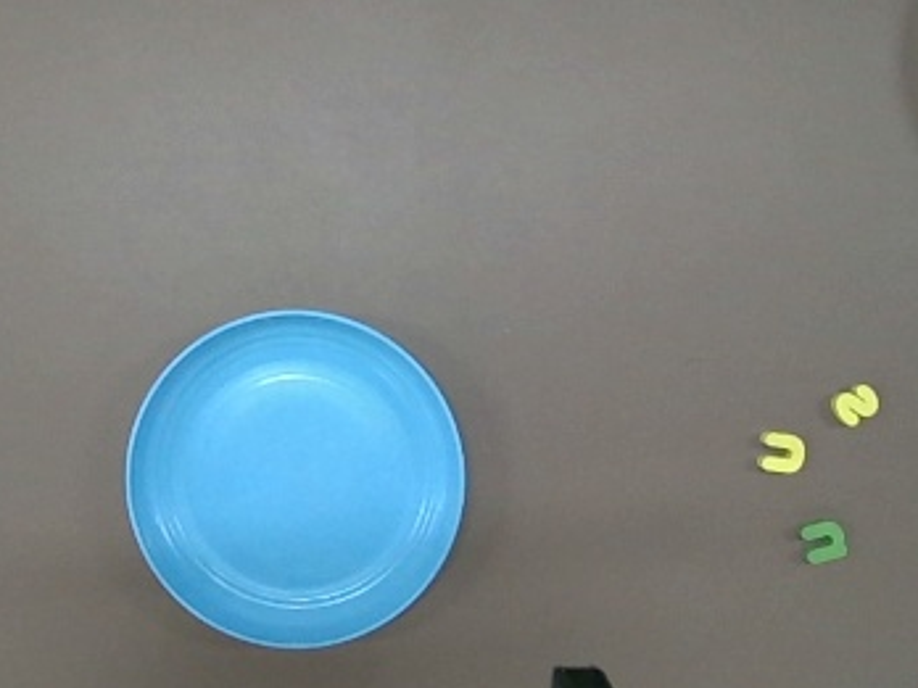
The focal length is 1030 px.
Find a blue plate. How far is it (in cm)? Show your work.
Pixel: (296, 481)
Edges: (125, 481), (465, 481)
Size in pixels = 465 - 125 = 340 px
Physical size ~ 19.8 cm
Distance = focal length * physical size / size in pixels = 1030 * 19.8 / 340 = 60.0 cm
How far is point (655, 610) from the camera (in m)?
0.611
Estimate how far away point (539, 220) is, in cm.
61.4
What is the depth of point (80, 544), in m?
0.621
